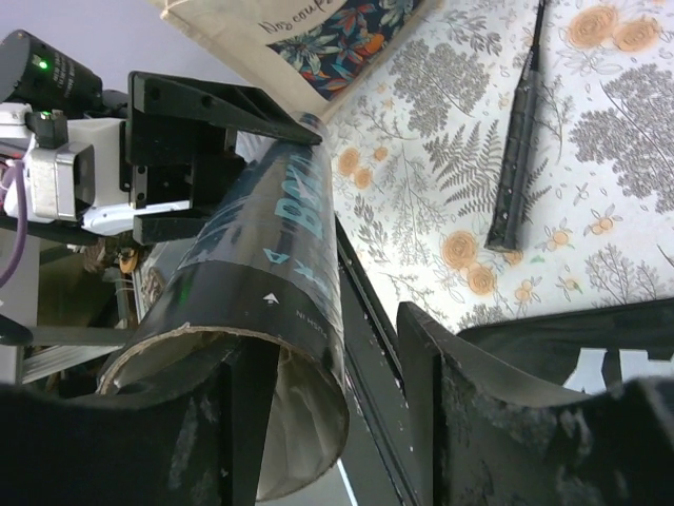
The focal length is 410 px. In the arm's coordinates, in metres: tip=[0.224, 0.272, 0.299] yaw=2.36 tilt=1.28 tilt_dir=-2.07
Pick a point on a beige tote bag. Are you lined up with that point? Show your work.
Beige tote bag: pixel (305, 52)
Spot straight below the gripper: (336, 311)
Gap right in the image ≈ -0.205 m
Gap up in the image ≈ 0.361 m
Image right, in the arm's axes = (cos(yaw), sin(yaw)) = (cos(2.36), sin(2.36)) = (-0.710, 0.704)
Image up, in the arm's axes = (-sin(yaw), cos(yaw)) = (-0.704, -0.710)
Move = gap right × image right + gap up × image up = -0.205 × (-0.710, 0.704) + 0.361 × (-0.704, -0.710) = (-0.109, -0.401) m
Target = tip + move = (0.224, 0.272) + (-0.109, -0.401) = (0.115, -0.129) m
Length of the move = √((-0.109)² + (-0.401)²) = 0.416 m
Lined up (within 0.02 m)? 0.416 ≥ 0.02, so no
